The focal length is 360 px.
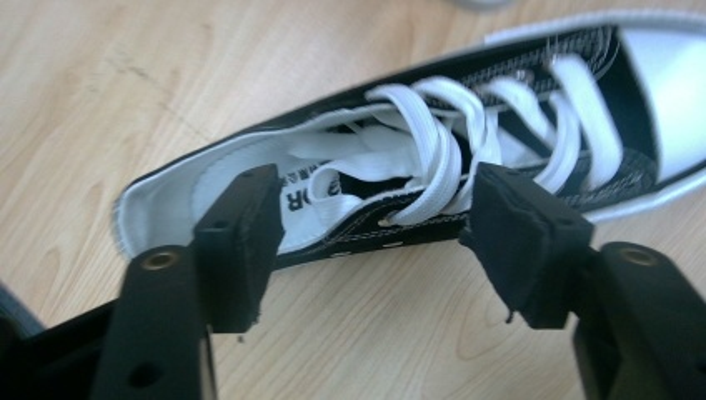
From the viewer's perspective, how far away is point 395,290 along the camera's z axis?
0.19m

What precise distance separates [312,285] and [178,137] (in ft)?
0.39

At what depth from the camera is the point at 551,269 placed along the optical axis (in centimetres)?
7.7

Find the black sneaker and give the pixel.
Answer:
(465, 142)

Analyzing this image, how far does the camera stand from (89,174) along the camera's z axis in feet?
0.73

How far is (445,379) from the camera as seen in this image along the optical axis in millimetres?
181

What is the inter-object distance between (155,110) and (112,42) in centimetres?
5.6

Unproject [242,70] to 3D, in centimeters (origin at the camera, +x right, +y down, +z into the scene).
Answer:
(-6.4, -7.5, 20.9)

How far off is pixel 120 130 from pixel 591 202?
259 millimetres

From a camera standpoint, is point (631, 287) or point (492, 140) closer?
point (631, 287)

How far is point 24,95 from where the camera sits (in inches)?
9.25

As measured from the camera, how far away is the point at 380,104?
0.15 metres

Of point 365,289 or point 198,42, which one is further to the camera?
point 198,42

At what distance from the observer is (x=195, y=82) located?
214 millimetres

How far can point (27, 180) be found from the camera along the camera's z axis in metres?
0.23

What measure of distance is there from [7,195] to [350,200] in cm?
23.3

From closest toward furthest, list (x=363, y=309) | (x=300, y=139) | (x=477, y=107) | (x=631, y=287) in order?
(x=631, y=287) < (x=477, y=107) < (x=300, y=139) < (x=363, y=309)

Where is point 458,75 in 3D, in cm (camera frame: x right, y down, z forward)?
(4.3, -5.1, 14.7)
